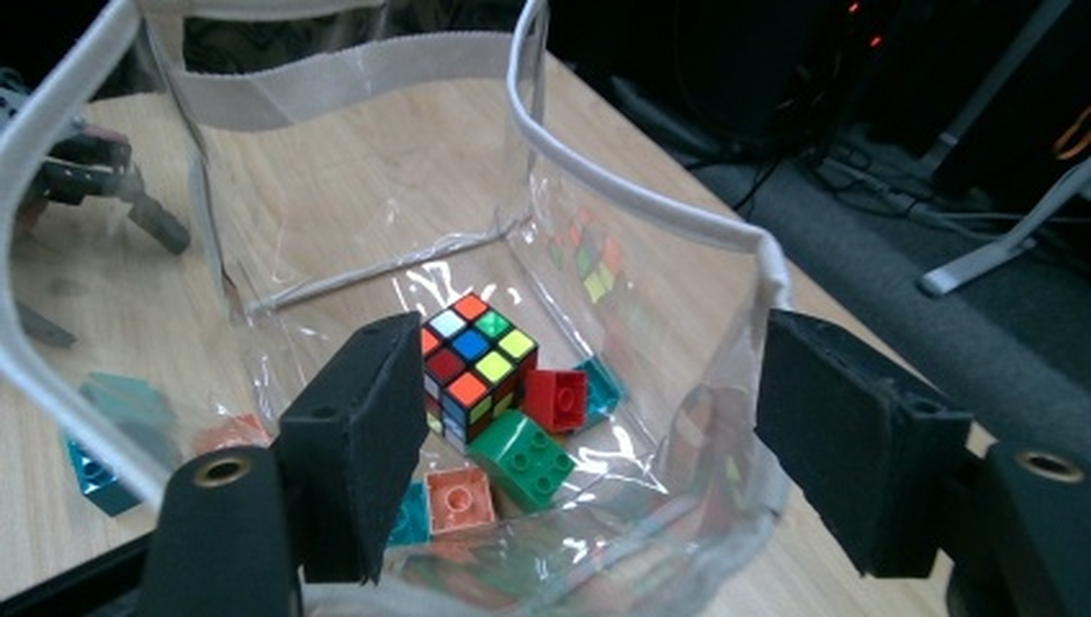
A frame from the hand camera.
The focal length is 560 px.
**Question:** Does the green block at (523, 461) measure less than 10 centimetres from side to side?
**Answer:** yes

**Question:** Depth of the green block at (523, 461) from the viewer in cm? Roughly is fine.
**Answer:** 28 centimetres

